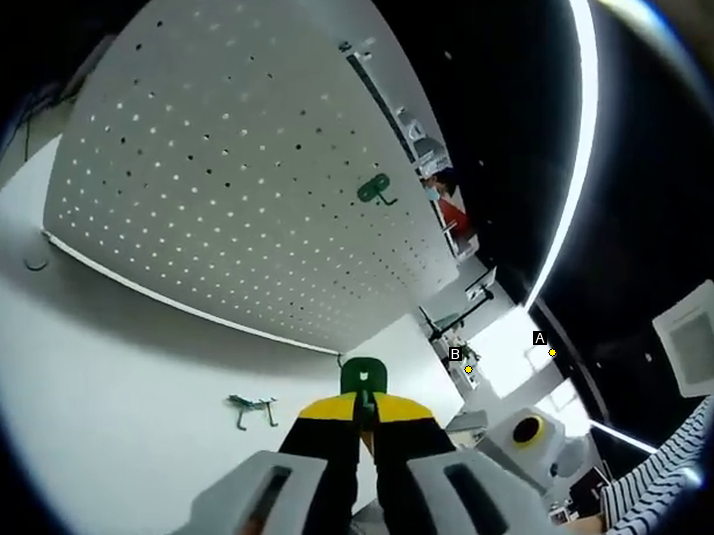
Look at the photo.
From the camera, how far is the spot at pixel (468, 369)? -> The scene depth at the spot at pixel (468, 369) is 342.0 centimetres.
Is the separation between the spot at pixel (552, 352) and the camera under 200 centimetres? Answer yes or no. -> No
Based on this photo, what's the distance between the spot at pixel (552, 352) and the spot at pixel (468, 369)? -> The 3D distance between the spot at pixel (552, 352) and the spot at pixel (468, 369) comes to 241.4 centimetres.
